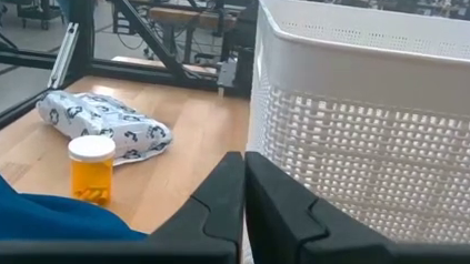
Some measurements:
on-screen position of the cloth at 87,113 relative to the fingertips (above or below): above
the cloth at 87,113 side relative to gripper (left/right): left
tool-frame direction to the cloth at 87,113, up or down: down
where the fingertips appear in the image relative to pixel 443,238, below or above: above
